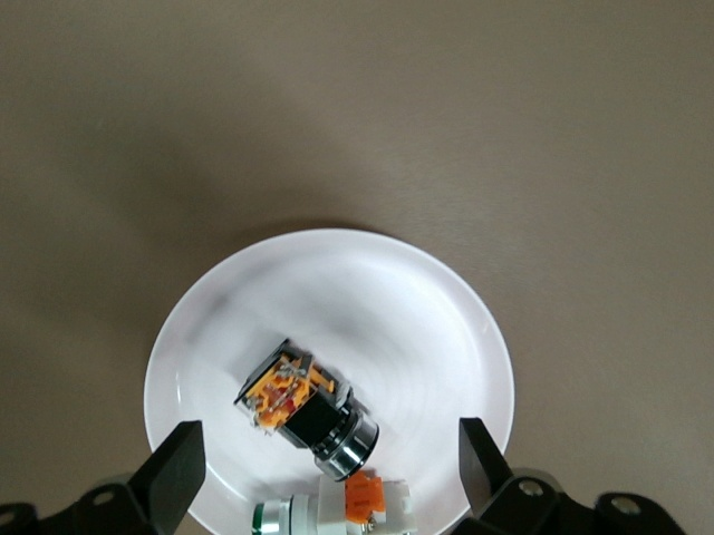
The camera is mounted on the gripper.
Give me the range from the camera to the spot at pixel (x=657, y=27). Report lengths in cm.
~20.8 cm
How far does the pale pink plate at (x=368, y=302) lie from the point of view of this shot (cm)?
~22.0 cm
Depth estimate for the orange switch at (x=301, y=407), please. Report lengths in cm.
~20.0 cm
